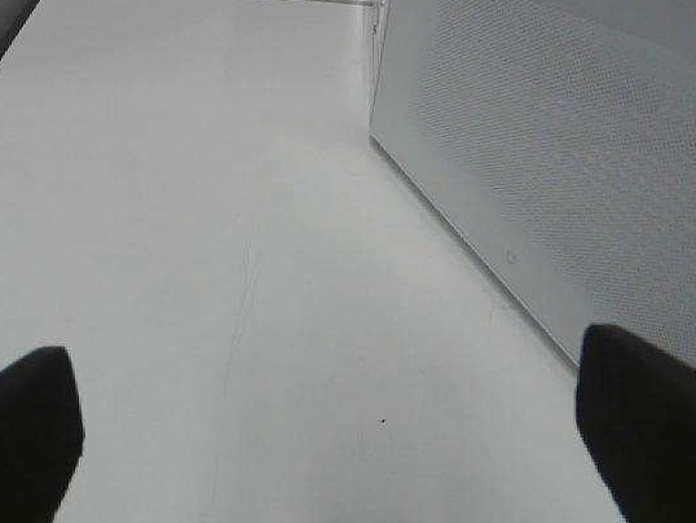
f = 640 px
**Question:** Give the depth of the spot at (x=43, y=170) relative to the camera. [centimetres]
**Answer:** Approx. 47.6 cm.

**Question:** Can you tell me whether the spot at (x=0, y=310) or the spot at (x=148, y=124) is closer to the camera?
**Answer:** The spot at (x=0, y=310).

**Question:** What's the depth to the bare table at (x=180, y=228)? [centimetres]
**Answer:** Approx. 44.5 cm.

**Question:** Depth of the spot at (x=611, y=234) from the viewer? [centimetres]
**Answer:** Approx. 32.2 cm.

